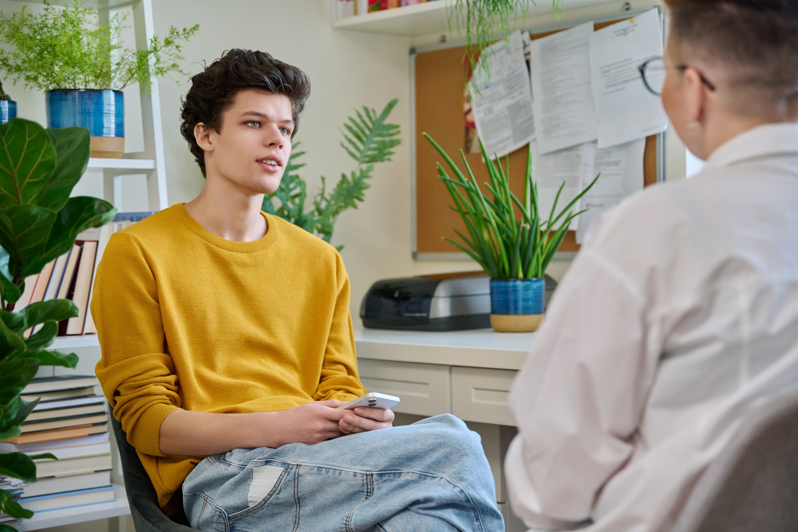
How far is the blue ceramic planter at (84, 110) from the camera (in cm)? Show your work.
Endpoints: (46, 112), (124, 113)
Real span ≈ 16.5 cm
Span in the image = √((124 − 46)² + (113 − 112)²) = 78 px
Focal length ≈ 740 px
Distance = focal length × real span ÷ span in the image = 740 × 16.5 ÷ 78 = 156.5 cm
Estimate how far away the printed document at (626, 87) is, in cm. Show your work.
Endpoints: (624, 20), (631, 141)
Real span ≈ 33.6 cm
Span in the image = √((631 − 624)² + (141 − 20)²) = 121 px
Distance = focal length × real span ÷ span in the image = 740 × 33.6 ÷ 121 = 205.5 cm
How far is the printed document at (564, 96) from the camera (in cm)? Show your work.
Endpoints: (561, 31), (567, 147)
Real span ≈ 34.0 cm
Span in the image = √((567 − 561)² + (147 − 31)²) = 116 px
Distance = focal length × real span ÷ span in the image = 740 × 34.0 ÷ 116 = 216.9 cm
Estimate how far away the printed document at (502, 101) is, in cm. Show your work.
Endpoints: (494, 43), (509, 153)
Real span ≈ 33.8 cm
Span in the image = √((509 − 494)² + (153 − 43)²) = 111 px
Distance = focal length × real span ÷ span in the image = 740 × 33.8 ÷ 111 = 225.3 cm
